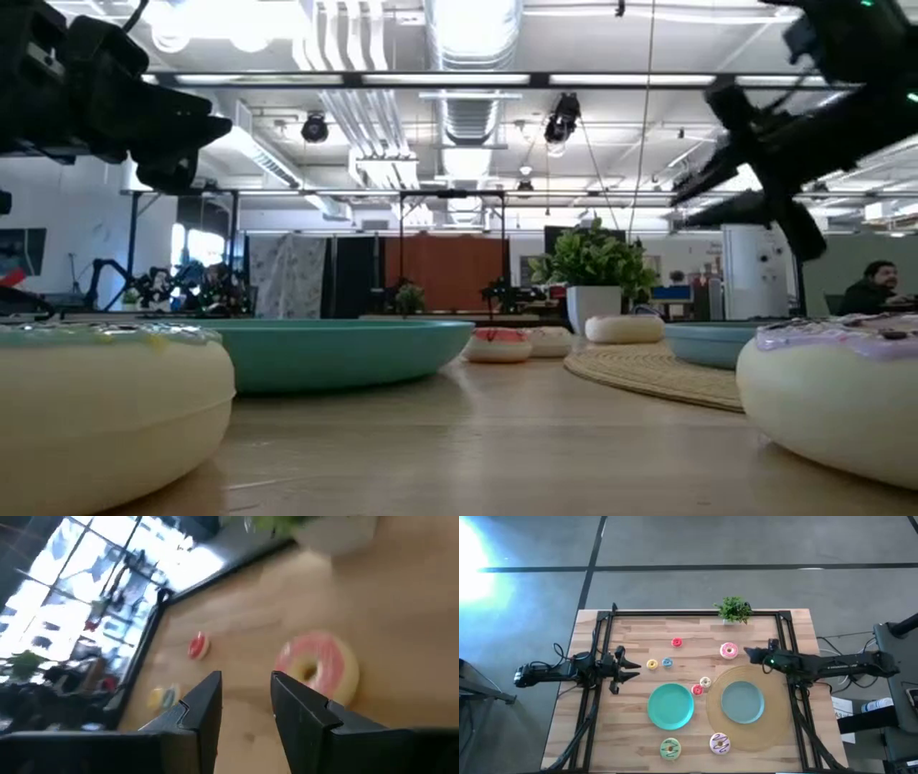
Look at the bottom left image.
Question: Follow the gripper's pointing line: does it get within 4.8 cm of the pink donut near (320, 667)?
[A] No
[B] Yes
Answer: [A]

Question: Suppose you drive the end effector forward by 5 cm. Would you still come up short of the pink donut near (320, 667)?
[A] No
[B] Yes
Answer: [B]

